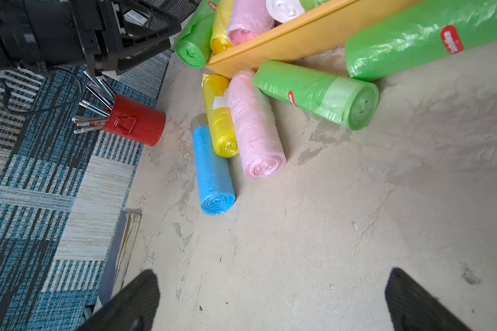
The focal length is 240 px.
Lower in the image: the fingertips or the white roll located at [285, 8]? The fingertips
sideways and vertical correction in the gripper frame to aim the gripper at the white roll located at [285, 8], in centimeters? Right by 1.4 centimeters / up by 10.3 centimeters
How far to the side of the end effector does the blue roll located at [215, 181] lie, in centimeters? Left by 7.5 centimeters
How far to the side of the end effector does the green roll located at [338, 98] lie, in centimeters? Right by 5.8 centimeters
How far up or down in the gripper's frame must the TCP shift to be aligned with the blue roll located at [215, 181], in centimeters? Down by 8.6 centimeters
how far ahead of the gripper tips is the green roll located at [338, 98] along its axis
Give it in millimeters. 143 millimeters
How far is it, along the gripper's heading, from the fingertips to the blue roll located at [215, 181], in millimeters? 201 millimeters
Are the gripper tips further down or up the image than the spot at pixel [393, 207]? Down
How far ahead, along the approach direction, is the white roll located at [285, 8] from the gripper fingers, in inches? 8.9 inches
